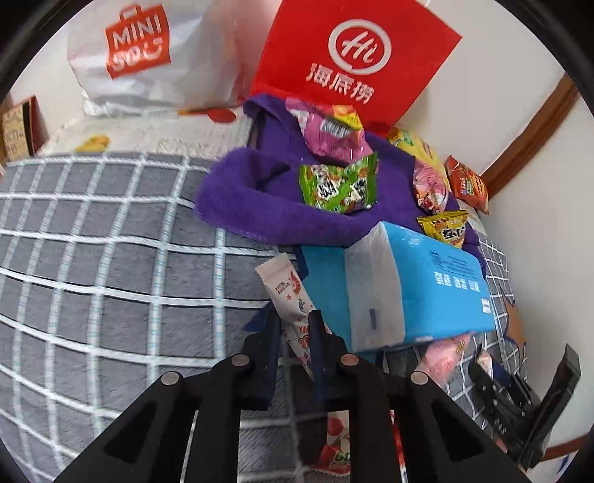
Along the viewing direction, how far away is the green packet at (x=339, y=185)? 185mm.
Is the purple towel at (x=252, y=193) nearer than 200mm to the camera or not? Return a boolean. True
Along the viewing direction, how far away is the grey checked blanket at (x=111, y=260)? 121mm.
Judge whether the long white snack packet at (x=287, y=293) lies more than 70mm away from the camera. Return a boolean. True
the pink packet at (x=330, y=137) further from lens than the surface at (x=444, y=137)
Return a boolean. False
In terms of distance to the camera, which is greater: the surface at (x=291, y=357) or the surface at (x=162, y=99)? The surface at (x=162, y=99).
